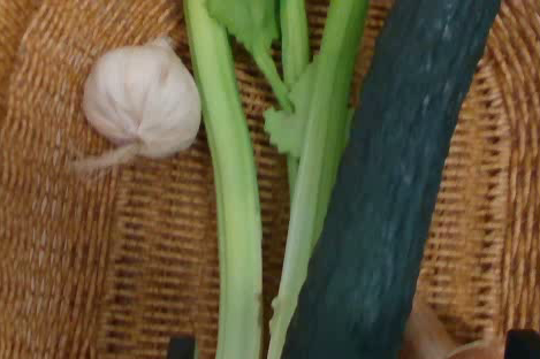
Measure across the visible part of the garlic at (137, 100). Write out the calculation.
Physical size: about 4.7 cm
Opposite edges: (83, 111), (197, 90)
Apparent size = sqrt((197 - 83)^2 + (111 - 90)^2) = 116 px
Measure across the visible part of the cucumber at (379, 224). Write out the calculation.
Physical size: about 3.3 cm
Opposite edges: (328, 210), (426, 238)
Apparent size = sqrt((426 - 328)^2 + (238 - 210)^2) = 102 px
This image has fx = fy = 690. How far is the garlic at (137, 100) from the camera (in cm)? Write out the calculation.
Depth = focal length * physical size / apparent size = 690 * 4.7 / 116 = 28.0 cm
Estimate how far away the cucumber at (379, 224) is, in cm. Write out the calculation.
Depth = focal length * physical size / apparent size = 690 * 3.3 / 102 = 22.3 cm
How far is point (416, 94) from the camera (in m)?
0.228
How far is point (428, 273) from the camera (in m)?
0.308
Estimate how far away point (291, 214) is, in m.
0.283
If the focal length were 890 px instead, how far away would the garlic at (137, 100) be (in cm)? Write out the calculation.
Depth = focal length * physical size / apparent size = 890 * 4.7 / 116 = 36.1 cm
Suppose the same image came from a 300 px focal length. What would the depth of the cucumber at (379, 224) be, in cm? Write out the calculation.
Depth = focal length * physical size / apparent size = 300 * 3.3 / 102 = 9.7 cm
